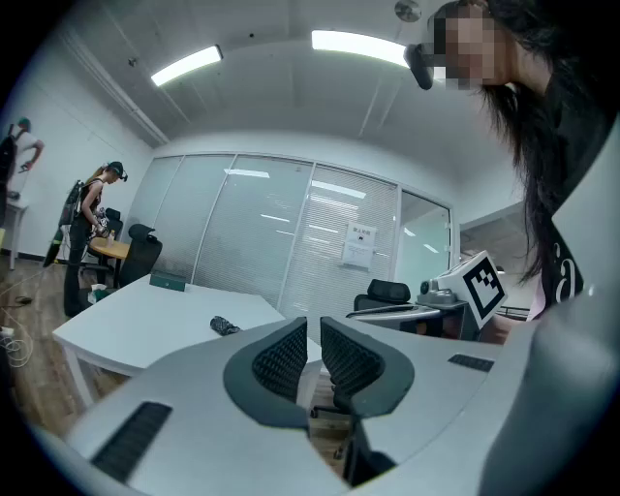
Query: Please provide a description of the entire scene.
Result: A gripper with two dark, textured jaws points toward a white table holding a small dark object and a dark green box, in a room with glass partitions and bright ceiling lights. A person with long dark hair is close by on the right, near a white block bearing a black-and-white square marker. Two other people wearing caps and backpacks stand on the left side of the room, near further tables and dark chairs.
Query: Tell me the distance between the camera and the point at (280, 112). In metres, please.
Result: 1.77
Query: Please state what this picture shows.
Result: The picture shows a wide-angle view of an office-like room with white tables, dark chairs, glass partitions and several people, seen from behind the two dark jaws of a gripper.
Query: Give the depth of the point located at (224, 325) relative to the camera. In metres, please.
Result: 0.51
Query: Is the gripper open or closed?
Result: Nearly closed, with a narrow gap
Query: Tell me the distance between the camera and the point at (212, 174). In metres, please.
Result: 1.62
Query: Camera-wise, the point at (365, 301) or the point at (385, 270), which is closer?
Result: point at (365, 301)
